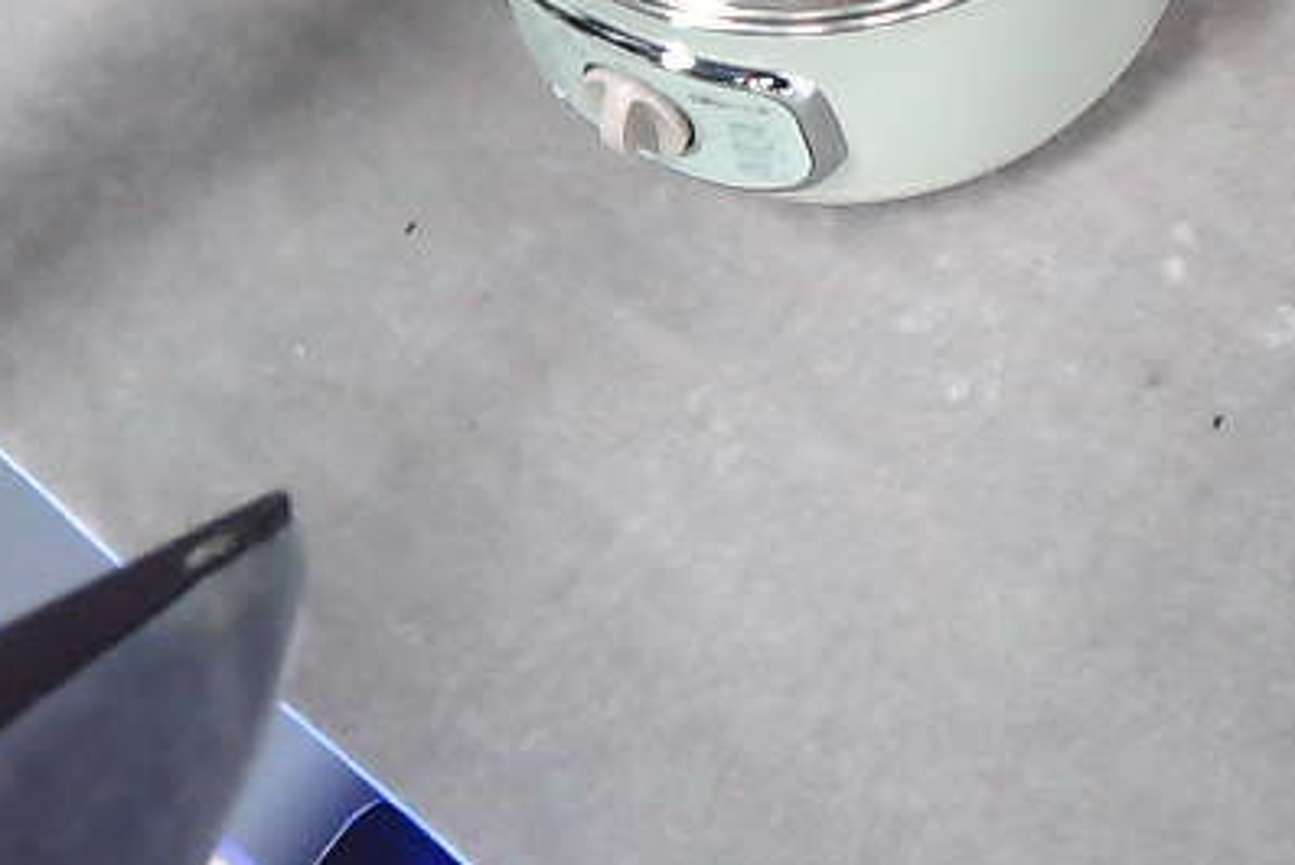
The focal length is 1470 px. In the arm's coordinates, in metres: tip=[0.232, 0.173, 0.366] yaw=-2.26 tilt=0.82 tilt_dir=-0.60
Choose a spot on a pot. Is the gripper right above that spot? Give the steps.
Pot: pixel (807, 50)
Where the gripper would land: (908, 836)
Gap right in the image ≈ -0.023 m
Gap up in the image ≈ 0.198 m
Image right, in the arm's axes = (cos(yaw), sin(yaw)) = (cos(-2.26), sin(-2.26)) = (-0.636, -0.772)
Image up, in the arm's axes = (-sin(yaw), cos(yaw)) = (0.772, -0.636)
Move = gap right * image right + gap up * image up = -0.023 * (-0.636, -0.772) + 0.198 * (0.772, -0.636) = (0.167, -0.108) m
Goal = tip + move = (0.232, 0.173) + (0.167, -0.108) = (0.399, 0.065) m
Length of the move = sqrt(0.167^2 + (-0.108)^2) = 0.199 m
Lined up (within 0.02 m)? 0.199 >= 0.02, so no
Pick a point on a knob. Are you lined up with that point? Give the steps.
Knob: pixel (640, 122)
Where the gripper would land: (908, 836)
Gap right in the image ≈ -0.079 m
Gap up in the image ≈ 0.199 m
Image right, in the arm's axes = (cos(yaw), sin(yaw)) = (cos(-2.26), sin(-2.26)) = (-0.636, -0.772)
Image up, in the arm's axes = (-sin(yaw), cos(yaw)) = (0.772, -0.636)
Move = gap right * image right + gap up * image up = -0.079 * (-0.636, -0.772) + 0.199 * (0.772, -0.636) = (0.204, -0.066) m
Goal = tip + move = (0.232, 0.173) + (0.204, -0.066) = (0.436, 0.107) m
Length of the move = sqrt(0.204^2 + (-0.066)^2) = 0.214 m
Lined up (within 0.02 m)? 0.214 >= 0.02, so no
